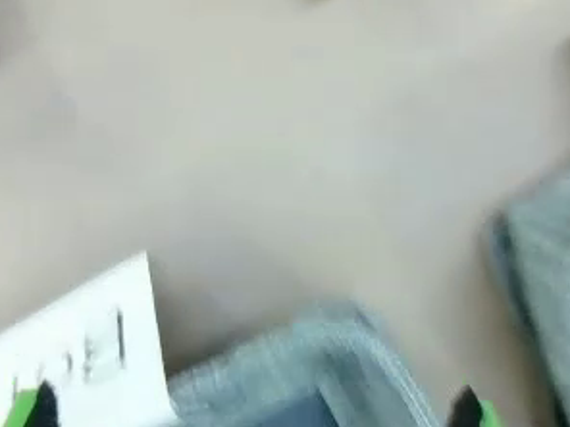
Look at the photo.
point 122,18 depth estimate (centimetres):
27.3
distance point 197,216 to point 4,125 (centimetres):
9.0
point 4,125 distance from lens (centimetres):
27.2
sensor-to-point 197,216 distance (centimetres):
27.4
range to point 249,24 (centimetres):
27.4
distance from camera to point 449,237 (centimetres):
27.5
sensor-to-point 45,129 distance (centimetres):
27.2
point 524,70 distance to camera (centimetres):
27.8
